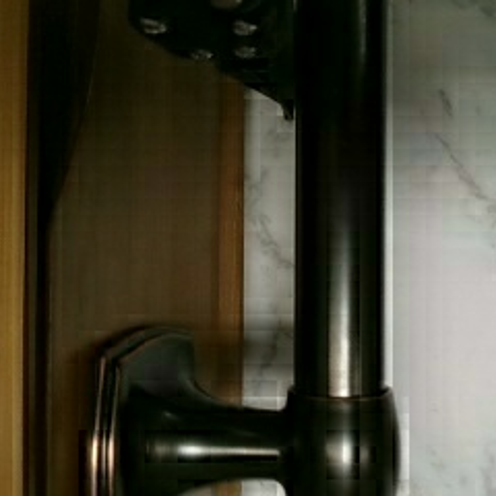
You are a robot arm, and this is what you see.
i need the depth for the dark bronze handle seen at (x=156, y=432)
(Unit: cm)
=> 14
